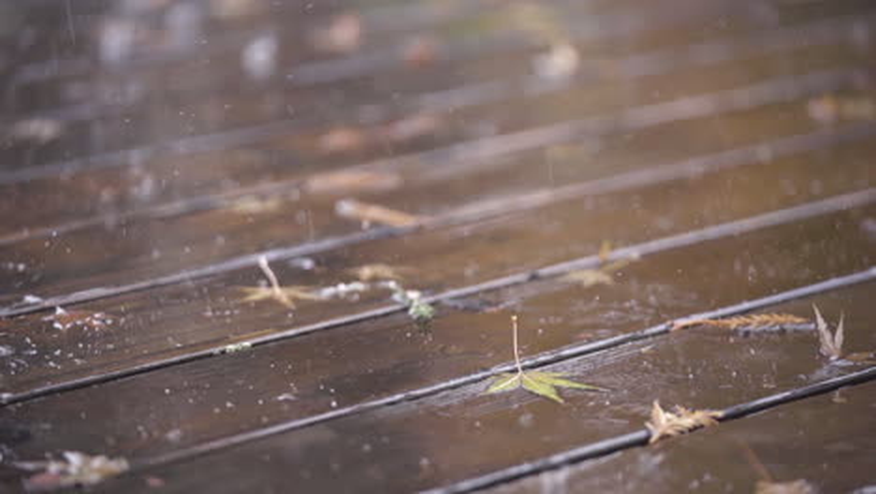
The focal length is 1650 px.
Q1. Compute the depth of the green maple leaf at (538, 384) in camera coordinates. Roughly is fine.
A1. 0.83m

